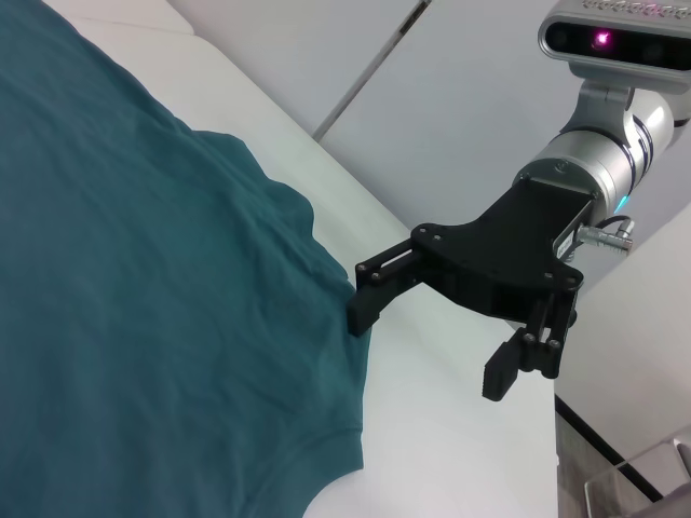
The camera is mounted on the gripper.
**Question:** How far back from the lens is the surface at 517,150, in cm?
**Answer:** 73 centimeters

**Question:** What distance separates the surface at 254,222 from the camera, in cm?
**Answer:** 50 centimeters

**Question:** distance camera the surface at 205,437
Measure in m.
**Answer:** 0.31 meters

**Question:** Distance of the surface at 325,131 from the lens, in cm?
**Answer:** 81 centimeters

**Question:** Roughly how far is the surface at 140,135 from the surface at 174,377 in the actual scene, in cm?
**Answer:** 21 centimeters

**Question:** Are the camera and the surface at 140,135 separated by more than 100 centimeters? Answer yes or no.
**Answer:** no

